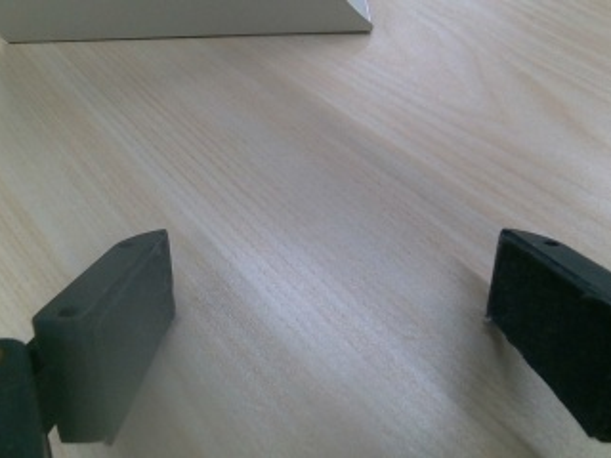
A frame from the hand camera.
Tell me which of the point at x=596, y=436 and the point at x=161, y=210 sits nearer to the lens.
[A] the point at x=161, y=210 [B] the point at x=596, y=436
[B] the point at x=596, y=436
depth of the point at x=587, y=182
[A] 6.4 cm [B] 12.5 cm [C] 24.1 cm [D] 3.3 cm
[B] 12.5 cm
Kindly provide the distance between the point at x=592, y=325 and the point at x=86, y=189.
[A] 19.4 cm [B] 12.4 cm
[B] 12.4 cm
Need to know how much deeper the point at x=273, y=90 is than the point at x=86, y=189.
[A] 1.0 cm [B] 2.1 cm
[B] 2.1 cm
Guess how far the point at x=258, y=397 is from the lens.
[A] 9.4 cm [B] 13.8 cm [C] 6.3 cm
[A] 9.4 cm
Guess how far the point at x=592, y=325 is from the lens.
[A] 9.3 cm [B] 6.3 cm
[B] 6.3 cm
